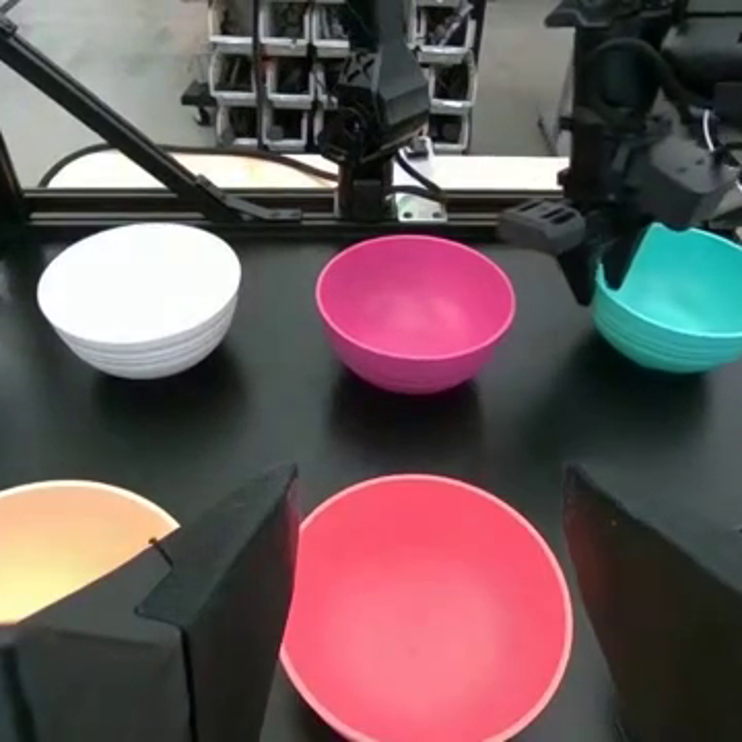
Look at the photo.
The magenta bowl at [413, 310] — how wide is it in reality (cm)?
My estimate is 14.4 cm.
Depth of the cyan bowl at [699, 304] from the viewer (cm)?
56.3 cm, roughly.
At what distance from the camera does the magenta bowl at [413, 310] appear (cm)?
Looks like 55.7 cm.
